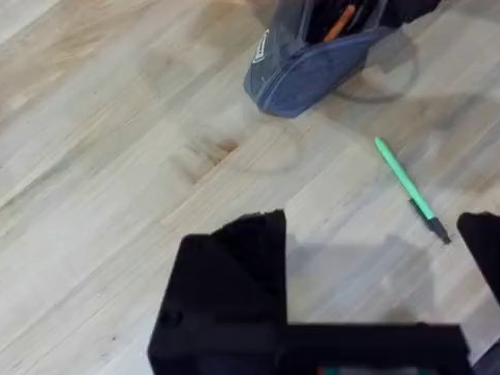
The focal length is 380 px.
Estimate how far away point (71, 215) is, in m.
0.450
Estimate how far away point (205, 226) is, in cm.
44.4
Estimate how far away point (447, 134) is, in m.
0.458
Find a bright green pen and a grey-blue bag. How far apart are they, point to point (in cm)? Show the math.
Bright green pen: pixel (418, 201), depth ≈ 43.7 cm
Grey-blue bag: pixel (300, 68), depth ≈ 40.2 cm
Difference across the image ≈ 19.7 cm
Depth difference = 43.7 − 40.2 = 3.5 cm
Straight-line distance = √(difference across the image² + depth difference²) = √(19.7² + 3.5²) = 20.0 cm
